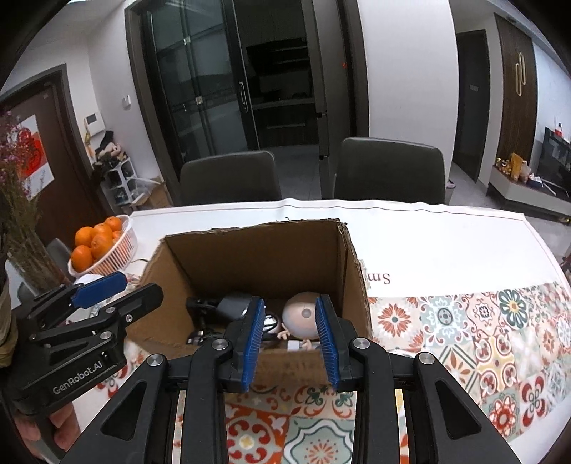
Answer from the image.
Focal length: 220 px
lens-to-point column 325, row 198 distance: 175.0cm.
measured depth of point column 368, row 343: 7.8cm.
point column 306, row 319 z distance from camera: 26.7cm.
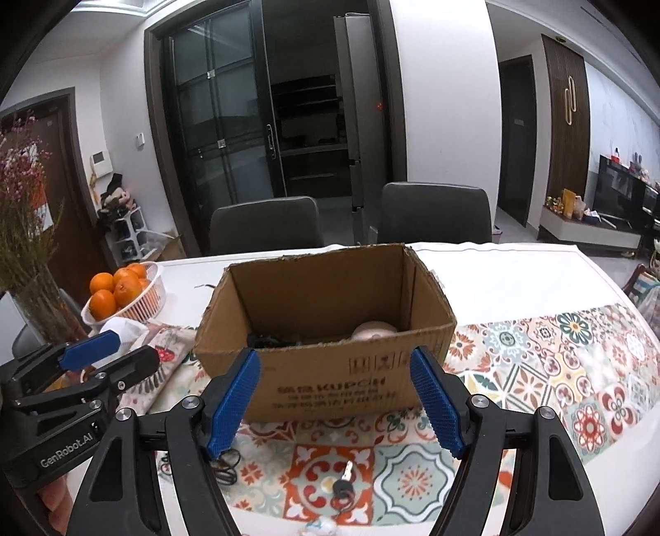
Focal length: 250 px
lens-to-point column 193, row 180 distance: 145.3cm.
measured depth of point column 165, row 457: 22.5cm.
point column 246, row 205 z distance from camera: 71.4cm.
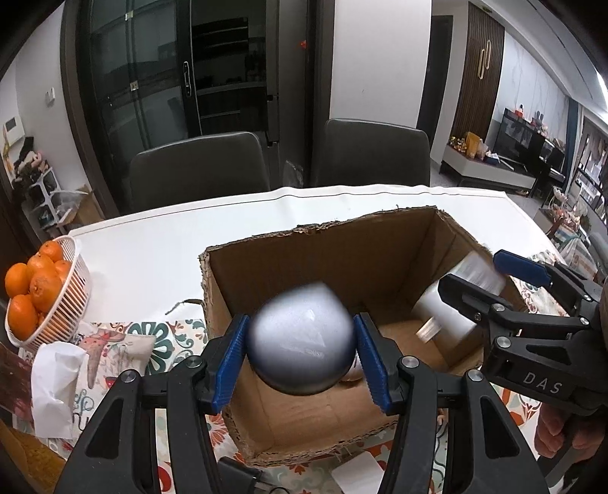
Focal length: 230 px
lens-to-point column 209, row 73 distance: 208.6cm.
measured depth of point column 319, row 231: 17.8cm.
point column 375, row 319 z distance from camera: 27.8cm.
